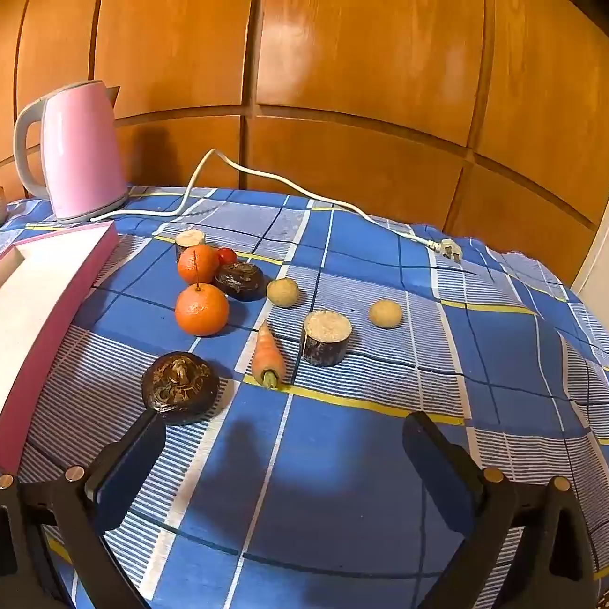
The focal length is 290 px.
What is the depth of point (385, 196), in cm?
44.3
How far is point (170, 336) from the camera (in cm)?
21.2
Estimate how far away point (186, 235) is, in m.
0.288
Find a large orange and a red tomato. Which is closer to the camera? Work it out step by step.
Large orange: pixel (202, 307), depth ≈ 20.0 cm
Red tomato: pixel (228, 256), depth ≈ 26.9 cm
Depths: 20.0 < 26.9
Closer to the camera: large orange
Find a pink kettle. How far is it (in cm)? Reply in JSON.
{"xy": [79, 155], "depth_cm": 29.8}
